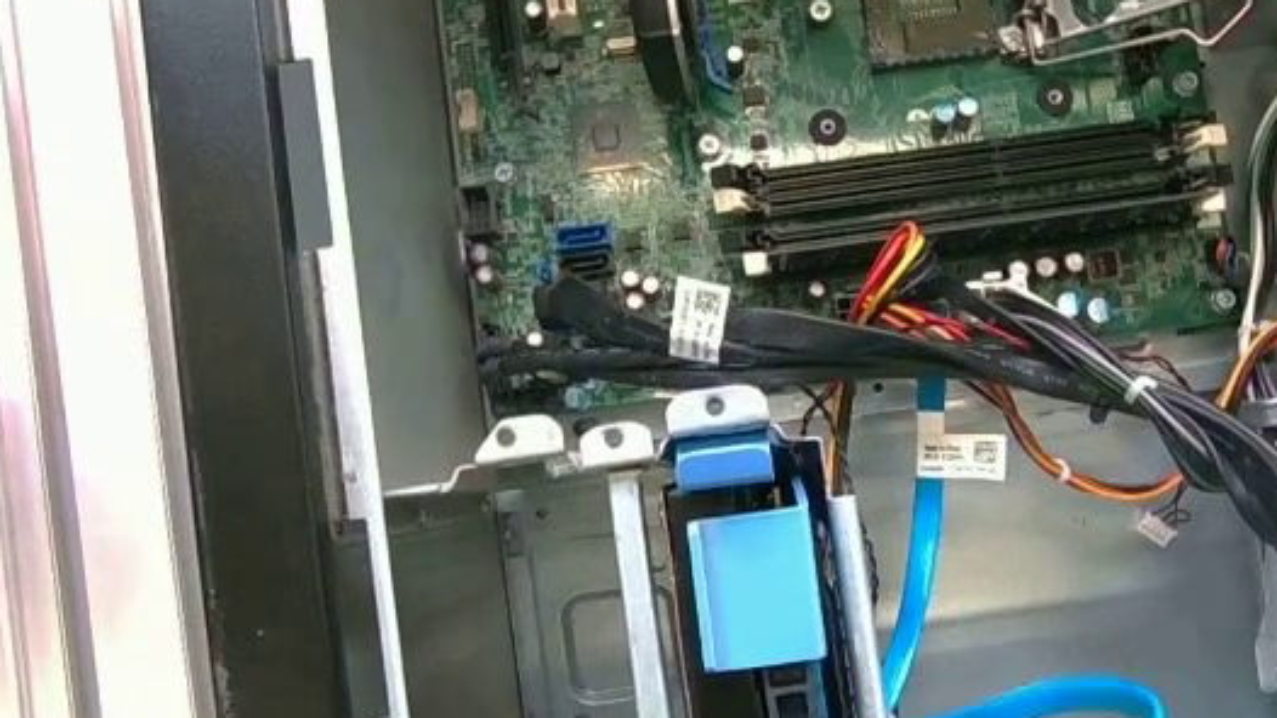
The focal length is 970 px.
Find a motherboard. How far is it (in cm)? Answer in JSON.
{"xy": [962, 32], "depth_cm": 31.3}
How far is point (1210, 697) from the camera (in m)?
0.318
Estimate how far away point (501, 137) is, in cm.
31.0
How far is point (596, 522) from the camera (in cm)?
31.6
